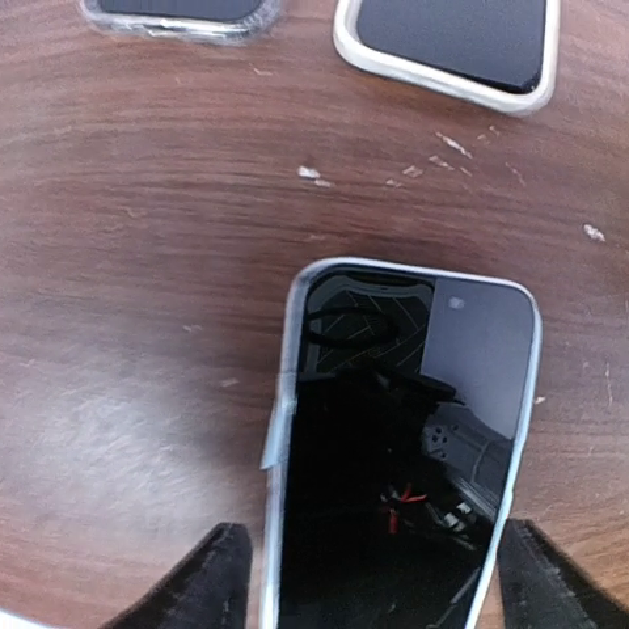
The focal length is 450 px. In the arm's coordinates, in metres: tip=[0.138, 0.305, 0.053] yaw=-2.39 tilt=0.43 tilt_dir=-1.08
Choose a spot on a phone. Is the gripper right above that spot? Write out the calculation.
Phone: at (199, 20)
Where the gripper would land: (359, 495)
Offset right in the image ≈ -0.050 m
Offset up in the image ≈ 0.150 m
Image right, in the arm's axes = (cos(yaw), sin(yaw)) = (cos(-2.39), sin(-2.39)) = (-0.731, -0.683)
Image up, in the arm's axes = (-sin(yaw), cos(yaw)) = (0.683, -0.731)
Move = offset right · image right + offset up · image up = -0.050 · (-0.731, -0.683) + 0.150 · (0.683, -0.731) = (0.139, -0.075) m
New position = tip + move = (0.138, 0.305) + (0.139, -0.075) = (0.277, 0.230) m
Distance to move = √(0.139² + (-0.075)²) = 0.158 m
Lined up (within 0.02 m)? 0.158 ≥ 0.02, so no
